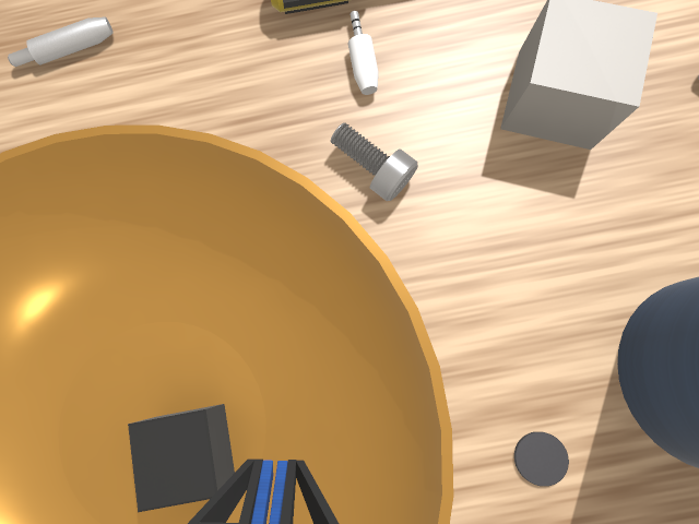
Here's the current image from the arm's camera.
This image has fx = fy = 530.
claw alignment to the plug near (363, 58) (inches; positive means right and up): 1.0, 4.1
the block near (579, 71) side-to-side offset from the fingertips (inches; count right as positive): 3.8
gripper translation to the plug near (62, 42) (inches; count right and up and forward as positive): -4.0, 4.5, 5.3
